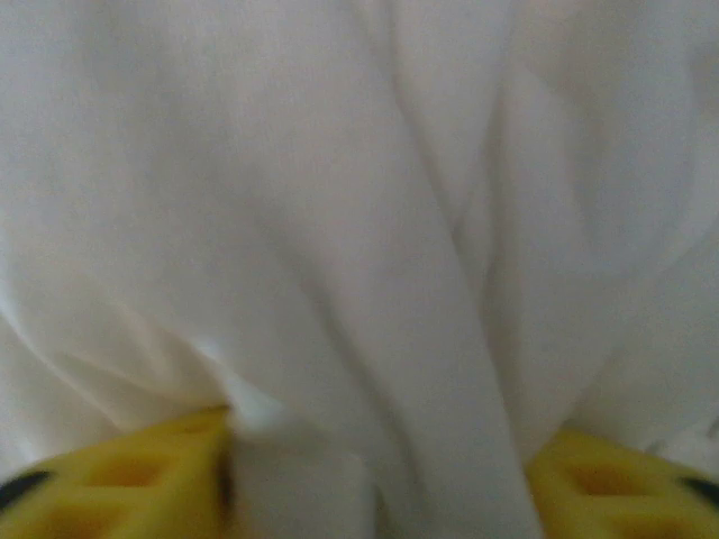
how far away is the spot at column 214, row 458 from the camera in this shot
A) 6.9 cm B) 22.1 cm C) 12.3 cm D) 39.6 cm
A)
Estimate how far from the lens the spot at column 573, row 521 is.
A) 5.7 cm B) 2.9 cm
A)
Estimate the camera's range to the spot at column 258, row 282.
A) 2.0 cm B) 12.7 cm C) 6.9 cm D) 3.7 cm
C)
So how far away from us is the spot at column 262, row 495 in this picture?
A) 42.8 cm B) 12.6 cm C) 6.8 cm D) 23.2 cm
C)
